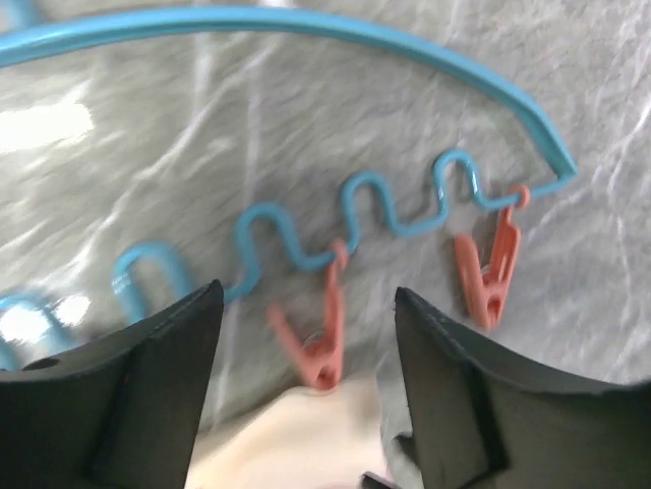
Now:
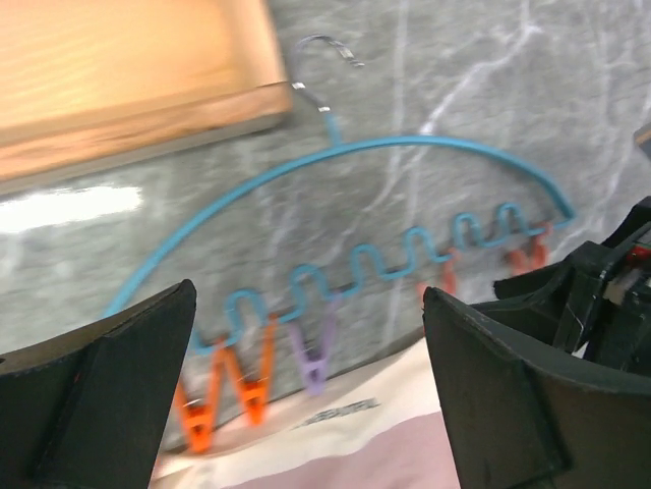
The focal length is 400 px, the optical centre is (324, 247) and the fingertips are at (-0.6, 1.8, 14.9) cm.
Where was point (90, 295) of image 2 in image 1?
out of view
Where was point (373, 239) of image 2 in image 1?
[167, 234]
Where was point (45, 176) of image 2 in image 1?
out of view
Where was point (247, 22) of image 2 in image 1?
out of view
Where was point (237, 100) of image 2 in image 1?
out of view
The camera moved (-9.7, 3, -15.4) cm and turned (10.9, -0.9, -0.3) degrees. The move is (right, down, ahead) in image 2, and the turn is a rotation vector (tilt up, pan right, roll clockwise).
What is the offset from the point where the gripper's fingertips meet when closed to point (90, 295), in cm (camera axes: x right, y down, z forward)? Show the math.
Match in image 1: out of view, so can't triangulate
Depth ≈ 24.8 cm
Right of the camera ≈ -14.7 cm
Down from the camera ≈ 3.1 cm
From the fingertips = (right, down, depth) - fingertips = (-14.7, 3.1, 24.8) - (-0.6, 1.8, 14.9) = (-14.1, 1.3, 9.9) cm
Between the fingers? no
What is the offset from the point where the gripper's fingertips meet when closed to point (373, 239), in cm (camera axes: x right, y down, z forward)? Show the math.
Match in image 1: (167, 234)
Lens distortion: small
Without the rotation = (167, 234) rotated by (-10.9, 0.9, 0.3) degrees = (172, 310)
Disparity in x = 172 - 373 = -201 px
Pixels from centre = 172 - 324 = -152 px
Depth = (focal length * move right - pixels from centre * move ahead) / disparity = (400 * (-9.7) - (-152) * (-15.4)) / (-201) = (-3880 - 2340.8) / (-201) = -6220.8 / (-201) = 30.9 cm
Right of the camera = (x - centre x) * depth / focal length = (373 - 324) * 30.9 / 400 = 3.8 cm
Down from the camera = (y - centre y) * depth / focal length = (239 - 247) * 30.9 / 400 = -0.6 cm
From the fingertips = (right, down, depth) - fingertips = (3.8, -0.6, 30.9) - (-0.6, 1.8, 14.9) = (4.4, -2.4, 16.0) cm
Between the fingers? no
